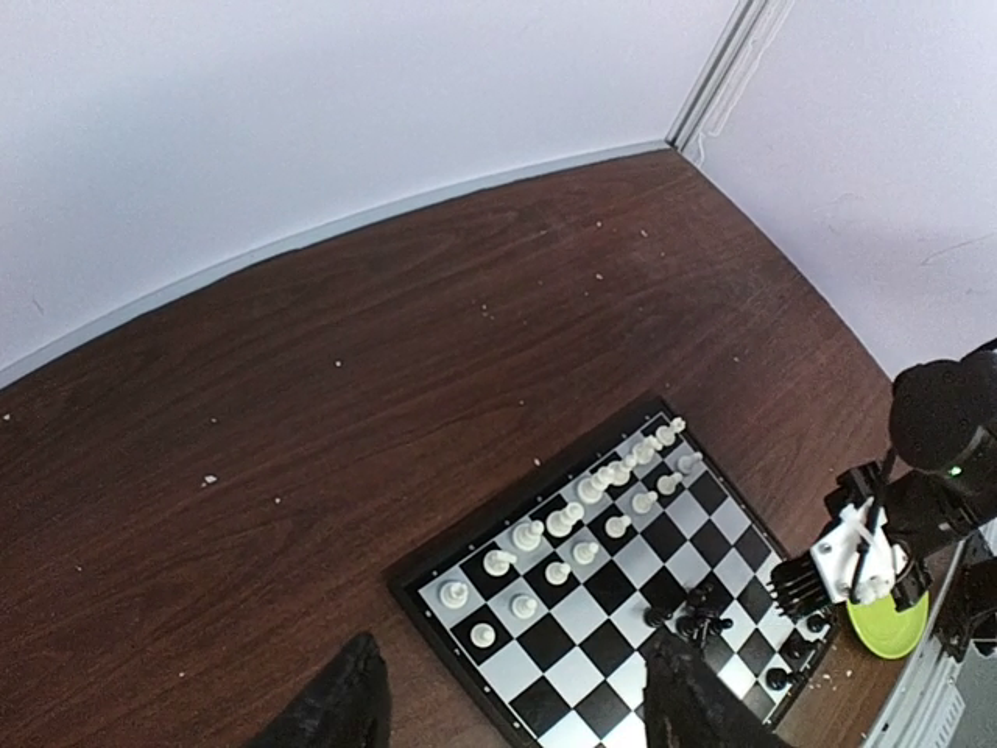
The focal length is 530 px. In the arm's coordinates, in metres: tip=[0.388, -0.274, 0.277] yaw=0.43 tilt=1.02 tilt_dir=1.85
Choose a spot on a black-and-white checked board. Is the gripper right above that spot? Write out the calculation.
Black-and-white checked board: pixel (558, 678)
Going straight down, the gripper lands at: (422, 680)
Error right in the picture ≈ 0.090 m
Error up in the picture ≈ 0.004 m
Picture right, in the arm's axes = (cos(yaw), sin(yaw)) = (cos(0.43), sin(0.43)) = (0.909, 0.417)
Picture up, in the arm's axes = (-sin(yaw), cos(yaw)) = (-0.417, 0.909)
Move = error right × picture right + error up × picture up = 0.090 × (0.909, 0.417) + 0.004 × (-0.417, 0.909) = (0.080, 0.041) m
Target = tip + move = (0.388, -0.274) + (0.080, 0.041) = (0.468, -0.233) m
Length of the move = √(0.080² + 0.041²) = 0.090 m
Lined up (within 0.02 m)? 0.090 ≥ 0.02, so no
